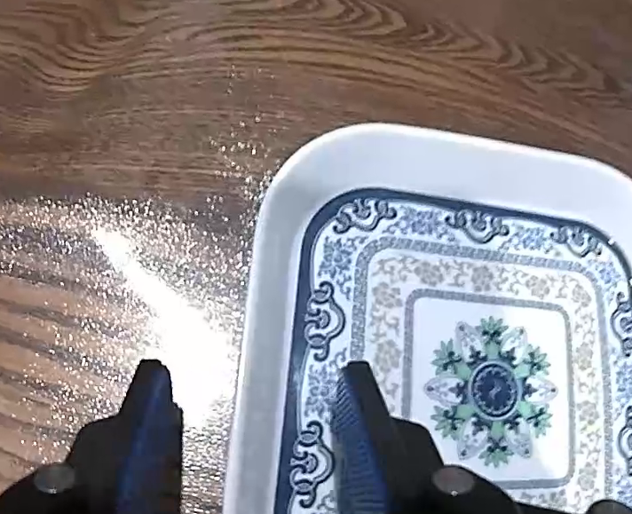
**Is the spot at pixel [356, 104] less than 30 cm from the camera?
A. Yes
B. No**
A

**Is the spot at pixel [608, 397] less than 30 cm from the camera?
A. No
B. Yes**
B

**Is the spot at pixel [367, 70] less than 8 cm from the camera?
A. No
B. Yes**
A

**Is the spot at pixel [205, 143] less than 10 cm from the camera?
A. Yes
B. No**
B

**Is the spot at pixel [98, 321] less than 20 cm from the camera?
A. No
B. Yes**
B

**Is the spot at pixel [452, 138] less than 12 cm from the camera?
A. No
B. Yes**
A

